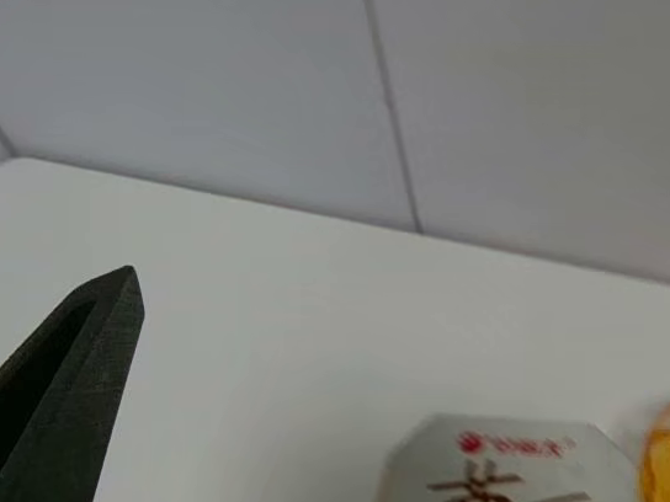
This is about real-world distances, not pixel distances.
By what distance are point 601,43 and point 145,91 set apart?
0.33m

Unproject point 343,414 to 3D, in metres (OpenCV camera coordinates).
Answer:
(0.005, 0.095, 0.459)

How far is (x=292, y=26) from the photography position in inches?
18.30

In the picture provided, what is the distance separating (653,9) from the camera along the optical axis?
13.93 inches

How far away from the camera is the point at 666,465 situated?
0.35m

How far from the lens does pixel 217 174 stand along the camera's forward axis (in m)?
0.61

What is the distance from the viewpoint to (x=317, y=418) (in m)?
0.46

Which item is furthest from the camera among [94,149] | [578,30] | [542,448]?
[94,149]

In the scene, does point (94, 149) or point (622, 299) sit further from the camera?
point (94, 149)

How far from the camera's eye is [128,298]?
11.7cm

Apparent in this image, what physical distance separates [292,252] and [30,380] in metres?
0.47

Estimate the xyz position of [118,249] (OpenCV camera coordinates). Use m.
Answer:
(-0.161, 0.000, 0.610)

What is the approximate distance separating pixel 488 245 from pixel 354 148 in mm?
107

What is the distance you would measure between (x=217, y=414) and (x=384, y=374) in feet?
0.34

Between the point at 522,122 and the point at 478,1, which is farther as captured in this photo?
the point at 522,122

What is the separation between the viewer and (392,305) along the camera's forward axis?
0.51m

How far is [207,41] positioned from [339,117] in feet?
0.31

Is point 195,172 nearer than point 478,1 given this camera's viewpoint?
No

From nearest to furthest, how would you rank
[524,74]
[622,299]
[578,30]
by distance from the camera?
[578,30]
[524,74]
[622,299]

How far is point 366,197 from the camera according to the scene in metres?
0.55

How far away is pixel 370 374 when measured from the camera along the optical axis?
0.47 m

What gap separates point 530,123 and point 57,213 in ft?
1.31

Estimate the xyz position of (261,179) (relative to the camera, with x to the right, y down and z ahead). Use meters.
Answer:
(-0.052, -0.051, 0.588)
